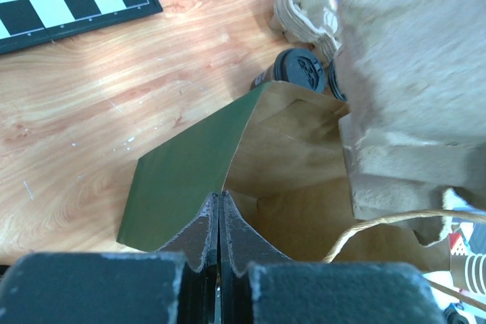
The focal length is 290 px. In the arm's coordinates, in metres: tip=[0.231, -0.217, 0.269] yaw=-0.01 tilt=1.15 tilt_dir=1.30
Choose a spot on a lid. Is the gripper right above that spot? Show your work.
Lid: at (299, 70)
Spot straight below the gripper: (118, 211)
Error right in the picture ≈ 0.219 m
Error up in the picture ≈ 0.206 m
Picture right, in the arm's axes = (cos(yaw), sin(yaw)) = (cos(-0.01), sin(-0.01)) = (1.000, -0.010)
Picture up, in the arm's axes = (-sin(yaw), cos(yaw)) = (0.010, 1.000)
Move = error right × picture right + error up × picture up = 0.219 × (1.000, -0.010) + 0.206 × (0.010, 1.000) = (0.221, 0.204) m
Target = tip + move = (0.231, -0.217) + (0.221, 0.204) = (0.452, -0.013) m
Length of the move = √(0.221² + 0.204²) = 0.301 m
Lined up (within 0.02 m)? 0.301 ≥ 0.02, so no
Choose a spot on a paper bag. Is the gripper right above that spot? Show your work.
Paper bag: at (259, 151)
Spot straight below the gripper: (118, 211)
Error right in the picture ≈ 0.094 m
Error up in the picture ≈ 0.055 m
Picture right, in the arm's axes = (cos(yaw), sin(yaw)) = (cos(-0.01), sin(-0.01)) = (1.000, -0.010)
Picture up, in the arm's axes = (-sin(yaw), cos(yaw)) = (0.010, 1.000)
Move = error right × picture right + error up × picture up = 0.094 × (1.000, -0.010) + 0.055 × (0.010, 1.000) = (0.095, 0.054) m
Target = tip + move = (0.231, -0.217) + (0.095, 0.054) = (0.326, -0.163) m
Length of the move = √(0.095² + 0.054²) = 0.109 m
Lined up (within 0.02 m)? 0.109 ≥ 0.02, so no
